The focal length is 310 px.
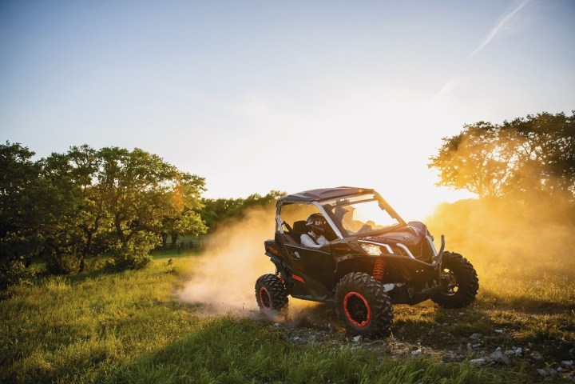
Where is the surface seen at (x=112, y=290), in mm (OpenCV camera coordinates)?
(-6925, 3896, 12266)

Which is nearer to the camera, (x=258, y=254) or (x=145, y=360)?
(x=145, y=360)

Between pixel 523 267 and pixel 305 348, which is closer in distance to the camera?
pixel 305 348

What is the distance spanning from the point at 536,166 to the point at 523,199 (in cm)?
304

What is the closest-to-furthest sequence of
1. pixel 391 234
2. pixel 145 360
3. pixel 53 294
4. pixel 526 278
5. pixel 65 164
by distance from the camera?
pixel 145 360
pixel 391 234
pixel 526 278
pixel 53 294
pixel 65 164

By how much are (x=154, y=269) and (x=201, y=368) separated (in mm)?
15997

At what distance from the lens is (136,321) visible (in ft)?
25.8

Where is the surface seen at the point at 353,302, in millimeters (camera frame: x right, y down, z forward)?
(1180, 1982, 5562)

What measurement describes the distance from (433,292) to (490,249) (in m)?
11.5

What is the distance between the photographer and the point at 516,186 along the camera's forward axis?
26.6m

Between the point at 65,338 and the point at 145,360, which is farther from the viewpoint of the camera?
the point at 65,338

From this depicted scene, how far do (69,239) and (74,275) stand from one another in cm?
317

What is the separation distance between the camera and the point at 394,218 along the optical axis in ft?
23.6

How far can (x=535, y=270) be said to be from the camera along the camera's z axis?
957 centimetres

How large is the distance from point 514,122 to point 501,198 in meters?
7.16

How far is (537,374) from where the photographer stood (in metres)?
3.54

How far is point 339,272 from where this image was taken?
20.2 feet

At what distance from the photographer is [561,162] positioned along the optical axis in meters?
25.3

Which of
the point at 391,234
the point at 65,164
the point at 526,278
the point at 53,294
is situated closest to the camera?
the point at 391,234

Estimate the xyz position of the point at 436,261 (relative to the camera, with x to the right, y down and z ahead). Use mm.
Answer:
(2627, 1219, 5477)

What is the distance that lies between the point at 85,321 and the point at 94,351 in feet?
9.59

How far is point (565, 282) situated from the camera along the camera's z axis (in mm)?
7789

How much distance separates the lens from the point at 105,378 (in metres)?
4.59
